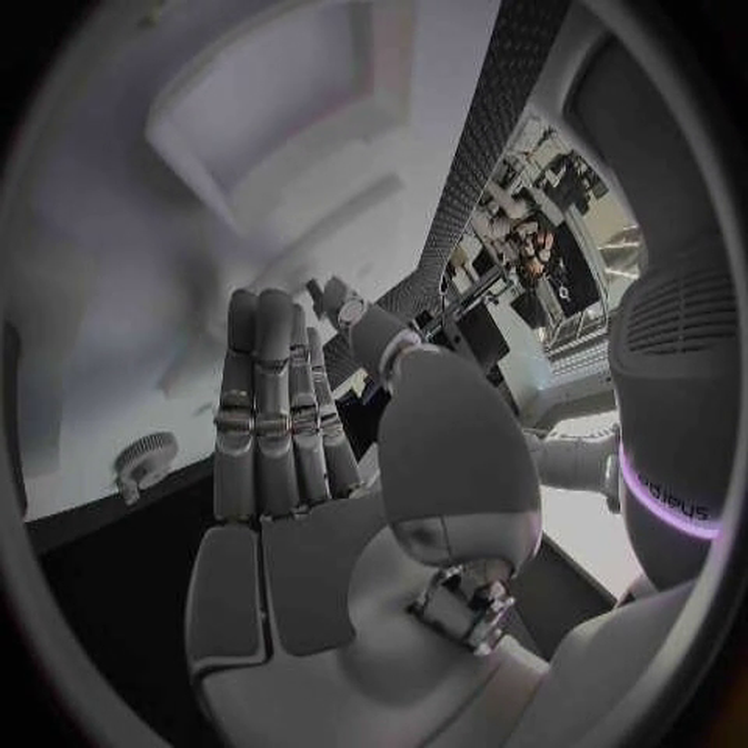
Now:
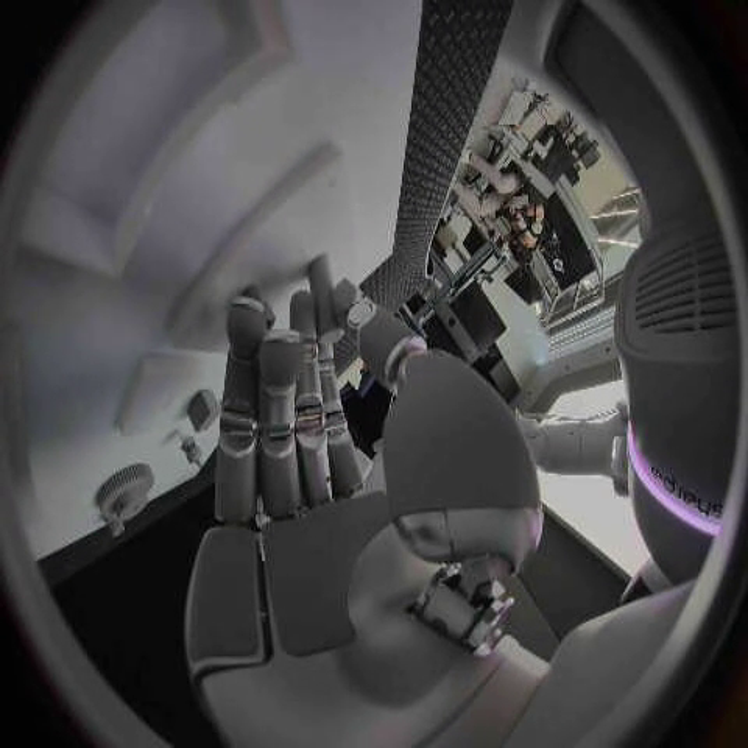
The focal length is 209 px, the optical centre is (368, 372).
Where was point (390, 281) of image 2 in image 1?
[408, 295]
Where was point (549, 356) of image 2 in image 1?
[550, 382]
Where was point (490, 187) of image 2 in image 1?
[500, 211]
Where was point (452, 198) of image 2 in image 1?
[469, 221]
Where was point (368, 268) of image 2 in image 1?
[391, 284]
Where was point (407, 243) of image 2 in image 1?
[428, 263]
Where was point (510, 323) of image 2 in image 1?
[513, 346]
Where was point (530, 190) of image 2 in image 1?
[540, 218]
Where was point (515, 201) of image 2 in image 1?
[524, 227]
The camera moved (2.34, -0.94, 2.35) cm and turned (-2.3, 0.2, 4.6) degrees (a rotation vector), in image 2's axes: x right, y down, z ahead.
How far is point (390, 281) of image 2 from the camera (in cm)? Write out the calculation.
In image 1: (408, 295)
Lens distortion: too large to triangulate
Depth ≈ 31.7 cm
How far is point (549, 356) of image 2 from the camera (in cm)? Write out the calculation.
In image 1: (550, 382)
Lens distortion: too large to triangulate
Depth ≈ 283.8 cm
